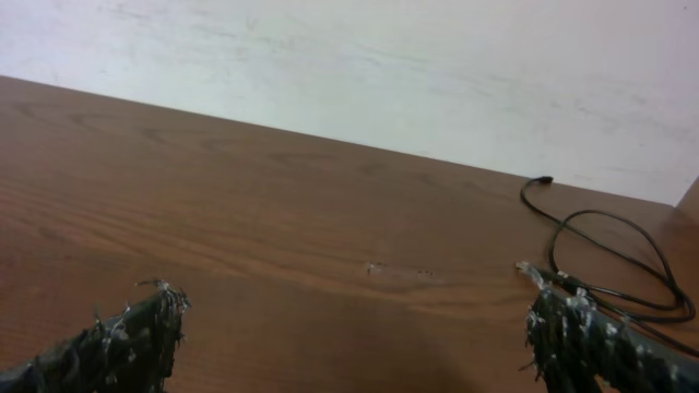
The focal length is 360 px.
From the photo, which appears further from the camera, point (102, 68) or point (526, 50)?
point (102, 68)

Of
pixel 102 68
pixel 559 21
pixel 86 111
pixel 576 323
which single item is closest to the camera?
pixel 576 323

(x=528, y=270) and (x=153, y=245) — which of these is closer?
(x=153, y=245)

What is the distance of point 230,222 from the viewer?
384 mm

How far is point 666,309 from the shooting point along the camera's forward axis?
38.1 cm

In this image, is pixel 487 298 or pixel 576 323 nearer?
pixel 576 323

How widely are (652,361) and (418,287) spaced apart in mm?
296

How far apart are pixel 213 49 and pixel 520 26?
46.7 cm

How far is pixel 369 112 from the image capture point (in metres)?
0.593

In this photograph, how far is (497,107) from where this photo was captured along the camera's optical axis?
569 mm

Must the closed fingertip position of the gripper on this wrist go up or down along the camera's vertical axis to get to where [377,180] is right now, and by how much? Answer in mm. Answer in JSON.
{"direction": "up", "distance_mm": 56}

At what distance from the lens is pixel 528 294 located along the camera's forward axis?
0.367m

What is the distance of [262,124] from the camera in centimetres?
62.0

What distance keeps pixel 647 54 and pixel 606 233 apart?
26.7 cm

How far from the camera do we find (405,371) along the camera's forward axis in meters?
0.268

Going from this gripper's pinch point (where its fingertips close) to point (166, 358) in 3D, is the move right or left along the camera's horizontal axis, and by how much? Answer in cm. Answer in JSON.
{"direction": "left", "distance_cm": 4.6}

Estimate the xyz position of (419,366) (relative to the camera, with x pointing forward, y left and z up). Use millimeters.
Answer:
(274, -57, -133)

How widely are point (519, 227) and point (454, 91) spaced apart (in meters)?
0.234

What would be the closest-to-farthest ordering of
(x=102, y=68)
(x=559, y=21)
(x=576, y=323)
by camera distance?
(x=576, y=323)
(x=559, y=21)
(x=102, y=68)

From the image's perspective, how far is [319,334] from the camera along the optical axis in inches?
11.16

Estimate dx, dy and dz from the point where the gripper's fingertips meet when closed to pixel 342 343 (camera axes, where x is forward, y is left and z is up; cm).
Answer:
(18.5, 0.3, -8.3)

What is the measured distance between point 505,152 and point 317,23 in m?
0.374

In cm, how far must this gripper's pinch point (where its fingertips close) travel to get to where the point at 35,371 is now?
6.3

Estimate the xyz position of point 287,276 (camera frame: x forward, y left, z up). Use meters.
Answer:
(0.331, 0.055, -0.077)

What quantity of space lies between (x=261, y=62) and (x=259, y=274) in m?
0.377

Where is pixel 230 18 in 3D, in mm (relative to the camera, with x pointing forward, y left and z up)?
(536, 176, 269)

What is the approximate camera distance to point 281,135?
23.56 inches
